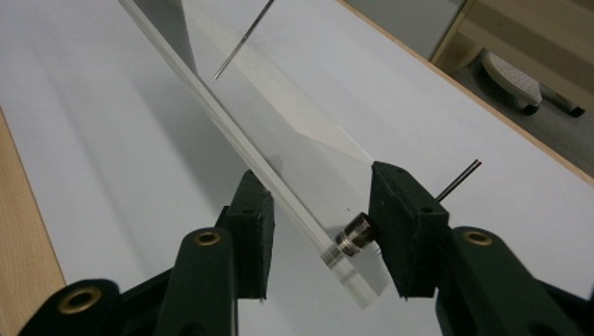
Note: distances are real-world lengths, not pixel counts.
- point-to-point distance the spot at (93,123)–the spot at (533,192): 45.9cm
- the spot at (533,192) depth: 33.6cm
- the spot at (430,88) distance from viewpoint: 42.7cm
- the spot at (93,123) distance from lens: 27.8cm
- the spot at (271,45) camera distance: 41.6cm
